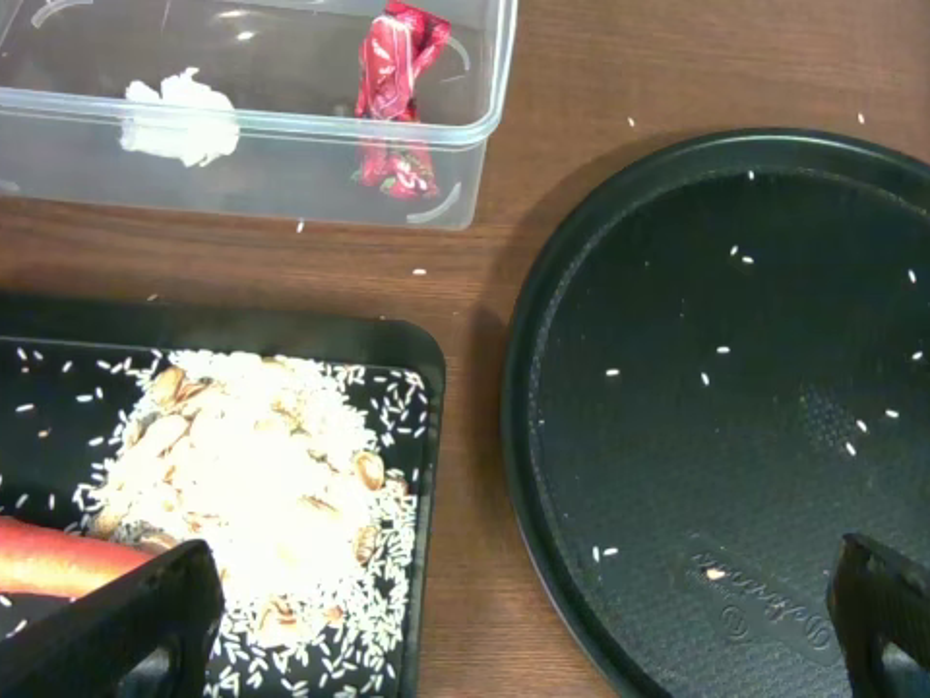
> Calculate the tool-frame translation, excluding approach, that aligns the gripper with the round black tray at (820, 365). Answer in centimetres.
right: 16 cm and down: 9 cm
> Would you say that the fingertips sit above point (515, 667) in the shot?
yes
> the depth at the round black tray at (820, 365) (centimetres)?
35 cm
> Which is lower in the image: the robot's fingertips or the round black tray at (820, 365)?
the robot's fingertips
